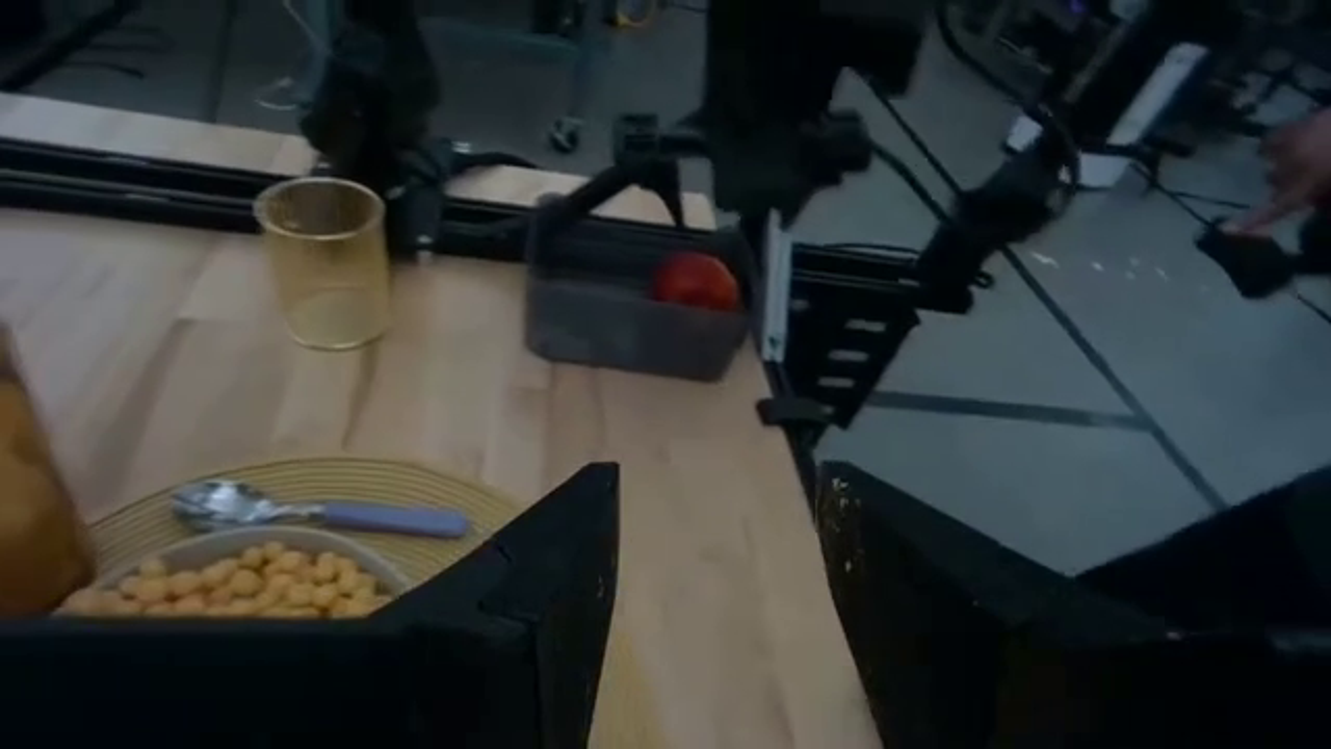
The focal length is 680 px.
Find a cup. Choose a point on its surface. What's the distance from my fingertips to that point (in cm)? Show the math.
Where the fingertips would meet: at (732, 498), depth ≈ 11.0 cm
Cup: at (317, 211), depth ≈ 50.5 cm
Ahead = object depth - fingertip depth = 50.5 - 11.0 = 39.5 cm
Right of the fingertips ≈ -27.6 cm
Down from the fingertips ≈ -14.7 cm
Straight-line distance = sqrt(ahead^2 + right^2 + down^2) = sqrt(39.5^2 + (-27.6)^2 + (-14.7)^2) = 50.4 cm
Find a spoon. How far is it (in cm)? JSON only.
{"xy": [215, 506], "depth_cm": 38.7}
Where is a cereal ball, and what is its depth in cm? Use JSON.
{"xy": [181, 581], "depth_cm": 30.6}
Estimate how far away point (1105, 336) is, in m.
2.51
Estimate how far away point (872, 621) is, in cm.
8.6
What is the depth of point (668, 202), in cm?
51.2
